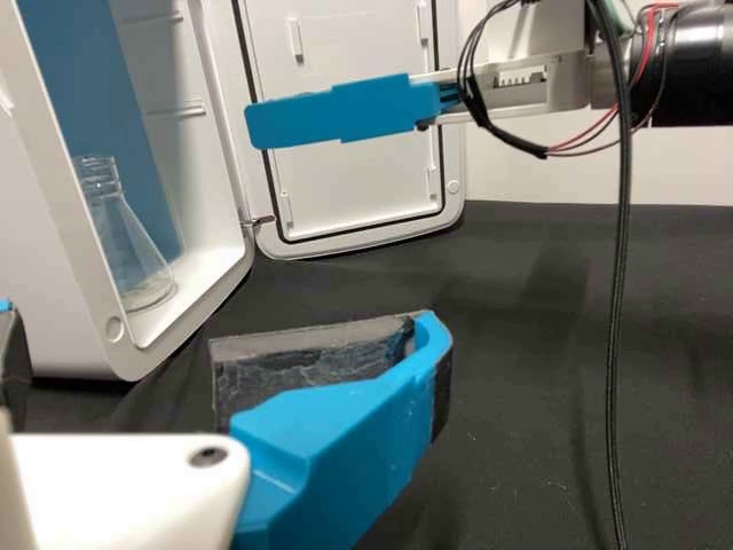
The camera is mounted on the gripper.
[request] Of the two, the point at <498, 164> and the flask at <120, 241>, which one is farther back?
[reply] the point at <498, 164>
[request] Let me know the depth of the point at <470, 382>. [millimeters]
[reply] around 369 millimeters
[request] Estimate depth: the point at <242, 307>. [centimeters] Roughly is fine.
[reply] around 53 centimeters
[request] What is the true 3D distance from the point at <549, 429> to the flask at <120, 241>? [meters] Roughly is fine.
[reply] around 0.39 meters
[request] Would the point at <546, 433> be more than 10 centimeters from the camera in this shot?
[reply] yes
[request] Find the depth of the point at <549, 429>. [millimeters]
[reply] around 319 millimeters
